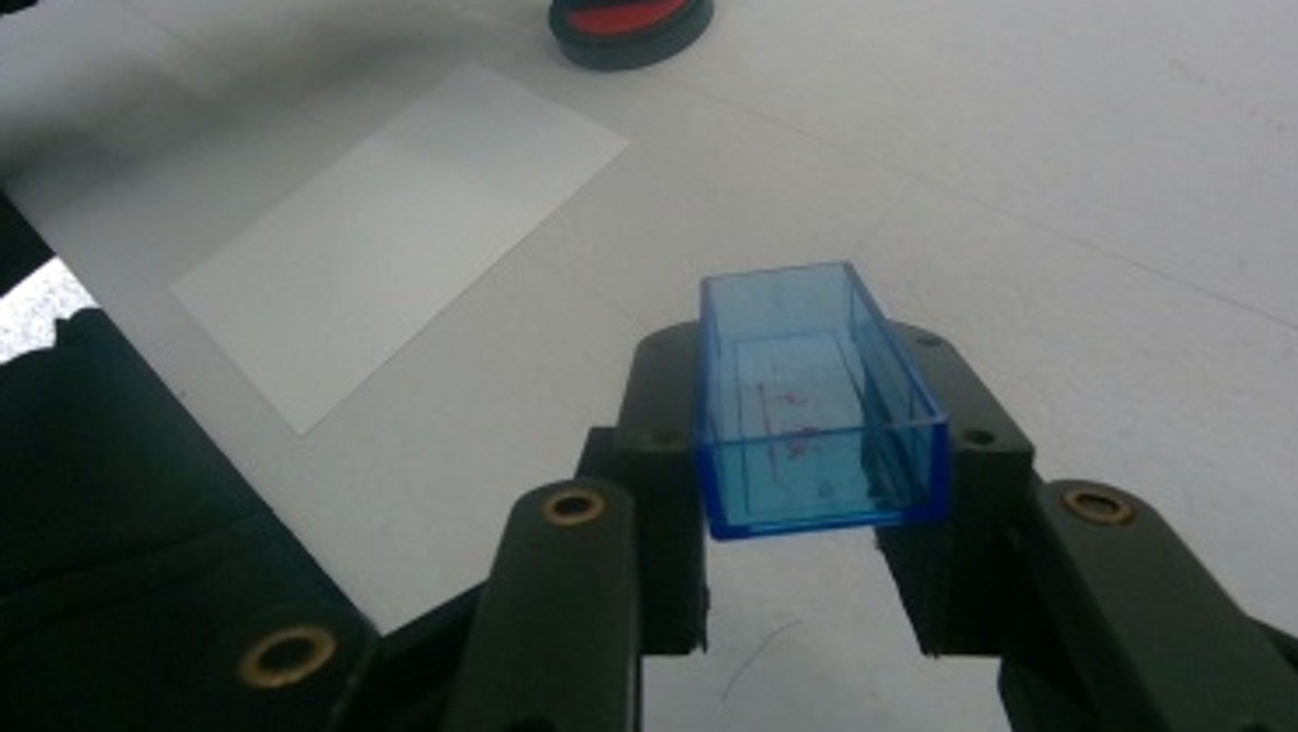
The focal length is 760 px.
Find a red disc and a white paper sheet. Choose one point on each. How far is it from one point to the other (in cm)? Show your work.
Red disc: pixel (603, 19), depth ~ 30.3 cm
White paper sheet: pixel (327, 285), depth ~ 26.6 cm
Offset across the image ~ 14.2 cm
Depth offset = 30.3 - 26.6 = 3.7 cm
Straight-line distance = sqrt(offset across the image**2 + depth offset**2) = sqrt(14.2**2 + 3.7**2) = 14.7 cm
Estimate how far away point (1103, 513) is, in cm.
7.1
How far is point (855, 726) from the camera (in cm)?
15.9
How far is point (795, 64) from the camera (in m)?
0.29
